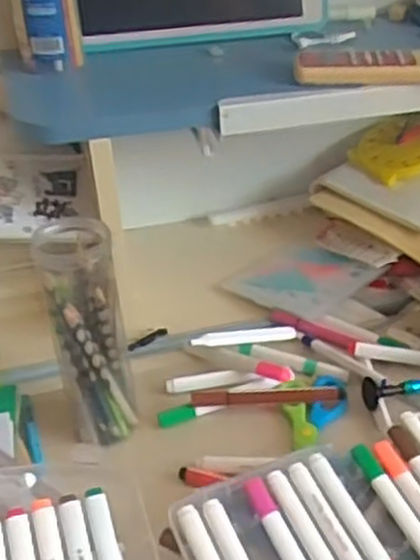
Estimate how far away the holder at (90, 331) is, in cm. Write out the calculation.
Edge pixels: (67, 217), (100, 445)
Physical span ≈ 17.3 cm
Apparent span = sqrt((100 - 67)^2 + (445 - 217)^2) = 230 px
Focal length ≈ 770 px
Depth = focal length * physical span / apparent span = 770 * 17.3 / 230 = 57.9 cm
